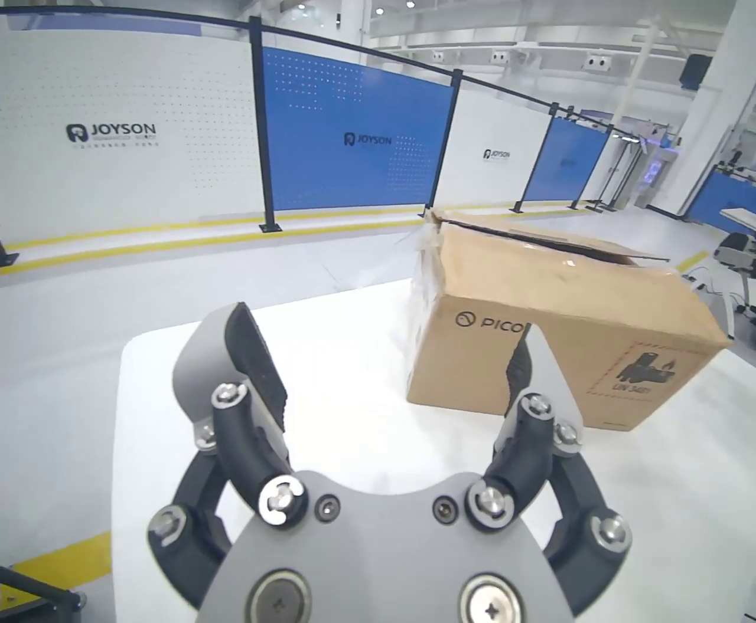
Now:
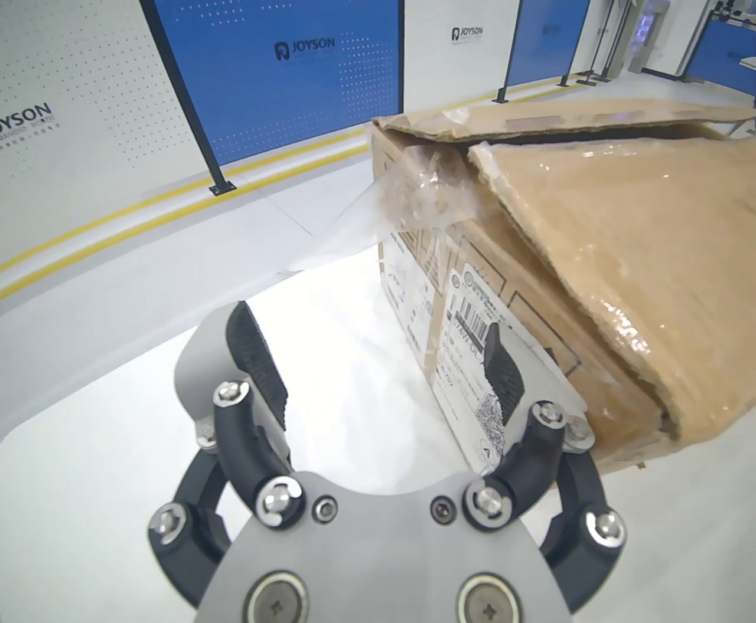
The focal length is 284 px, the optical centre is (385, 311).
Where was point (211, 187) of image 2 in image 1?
[261, 225]
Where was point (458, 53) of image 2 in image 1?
[487, 168]
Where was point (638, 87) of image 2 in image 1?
[642, 219]
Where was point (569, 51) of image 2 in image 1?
[581, 182]
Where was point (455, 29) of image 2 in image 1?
[487, 150]
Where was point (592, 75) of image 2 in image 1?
[600, 203]
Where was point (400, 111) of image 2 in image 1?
[431, 202]
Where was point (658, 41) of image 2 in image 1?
[664, 184]
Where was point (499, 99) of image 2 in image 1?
[516, 209]
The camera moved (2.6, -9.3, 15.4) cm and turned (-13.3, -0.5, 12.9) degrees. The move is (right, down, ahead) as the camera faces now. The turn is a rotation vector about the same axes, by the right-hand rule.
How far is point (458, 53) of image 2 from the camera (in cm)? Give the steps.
Match in image 1: (487, 168)
Lens distortion: too large to triangulate
Depth by eye ~ 221.6 cm
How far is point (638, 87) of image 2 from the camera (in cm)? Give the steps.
Match in image 1: (642, 219)
Lens distortion: too large to triangulate
Depth by eye ~ 352.0 cm
